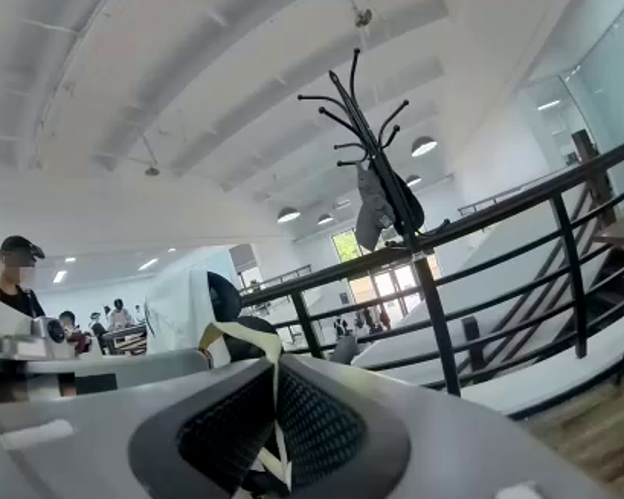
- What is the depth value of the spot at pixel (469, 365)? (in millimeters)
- 2224 mm.
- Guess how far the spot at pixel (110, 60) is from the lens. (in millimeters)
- The spot at pixel (110, 60) sits about 1428 mm away.
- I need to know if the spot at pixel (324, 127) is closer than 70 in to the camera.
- No.
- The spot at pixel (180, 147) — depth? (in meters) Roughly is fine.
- That's 3.31 m.
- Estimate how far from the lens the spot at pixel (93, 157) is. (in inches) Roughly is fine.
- About 96 in.
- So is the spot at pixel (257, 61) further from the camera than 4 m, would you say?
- No.
